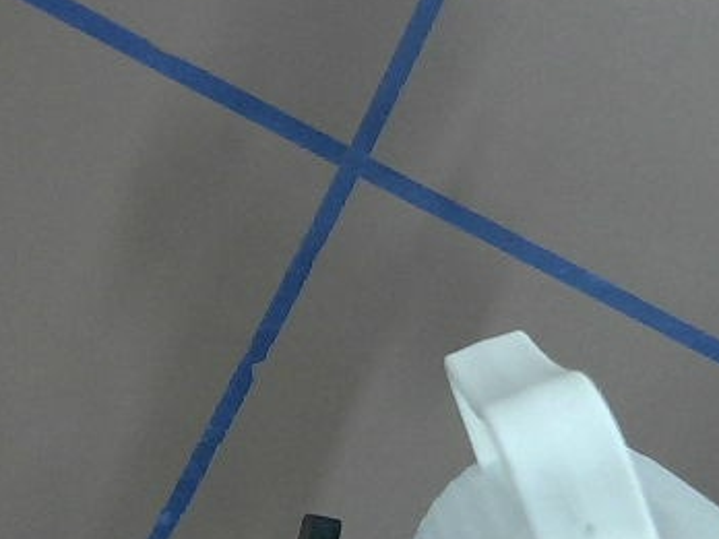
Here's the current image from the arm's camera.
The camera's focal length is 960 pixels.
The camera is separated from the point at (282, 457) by 45.4 centimeters.
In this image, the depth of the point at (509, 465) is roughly 17.6 centimeters.
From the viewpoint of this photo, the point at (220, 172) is 43.6 centimeters away.
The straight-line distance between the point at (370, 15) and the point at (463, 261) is 12.0 centimeters.
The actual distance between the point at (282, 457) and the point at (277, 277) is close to 8.6 centimeters.
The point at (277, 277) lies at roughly 44.4 centimeters from the camera.
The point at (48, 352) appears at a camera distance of 43.9 centimeters.
